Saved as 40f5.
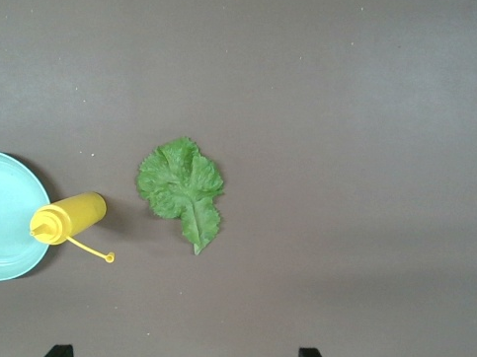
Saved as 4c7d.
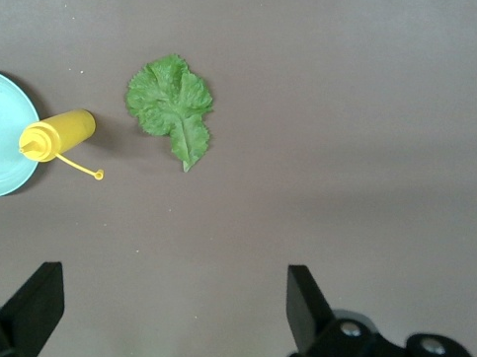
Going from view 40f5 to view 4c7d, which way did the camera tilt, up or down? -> Down
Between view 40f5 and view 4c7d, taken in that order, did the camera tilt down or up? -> Down
